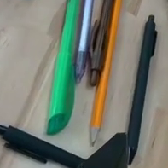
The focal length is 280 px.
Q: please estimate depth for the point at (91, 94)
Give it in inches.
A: 9.8
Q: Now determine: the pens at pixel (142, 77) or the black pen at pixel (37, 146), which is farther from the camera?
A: pens
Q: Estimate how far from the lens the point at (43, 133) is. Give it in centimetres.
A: 22.5
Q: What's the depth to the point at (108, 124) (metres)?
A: 0.242
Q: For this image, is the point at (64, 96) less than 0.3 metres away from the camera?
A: Yes.
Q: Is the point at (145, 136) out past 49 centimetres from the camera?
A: No.
